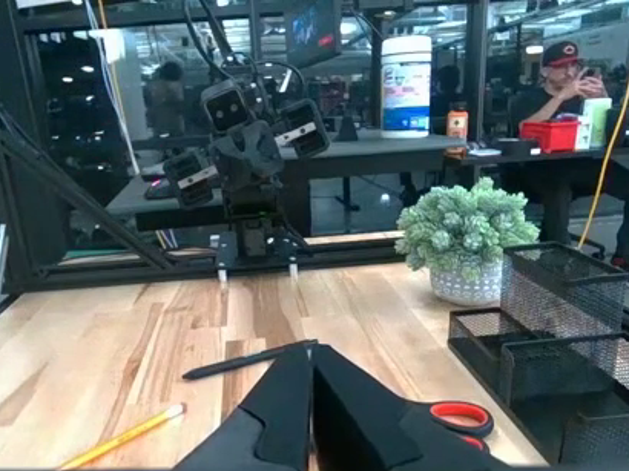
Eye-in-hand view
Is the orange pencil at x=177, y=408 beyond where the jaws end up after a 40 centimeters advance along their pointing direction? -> Nope.
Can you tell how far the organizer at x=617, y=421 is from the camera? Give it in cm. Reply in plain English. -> Maybe 30 centimeters.
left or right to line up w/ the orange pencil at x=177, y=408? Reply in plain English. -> Should be left.
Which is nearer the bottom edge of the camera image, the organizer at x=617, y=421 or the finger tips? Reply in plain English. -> The organizer at x=617, y=421 is closer to the bottom edge than the finger tips.
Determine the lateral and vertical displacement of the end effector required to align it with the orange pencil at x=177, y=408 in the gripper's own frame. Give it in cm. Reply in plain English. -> The gripper should go 9 centimeters left and 20 centimeters down.
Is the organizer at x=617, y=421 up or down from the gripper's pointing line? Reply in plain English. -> To aim directly at the organizer at x=617, y=421, the end effector must shift, in its own frame, down.
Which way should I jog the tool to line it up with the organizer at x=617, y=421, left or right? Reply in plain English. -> I'd say right.
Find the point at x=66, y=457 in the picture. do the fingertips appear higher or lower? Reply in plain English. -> The fingertips are higher in the picture.
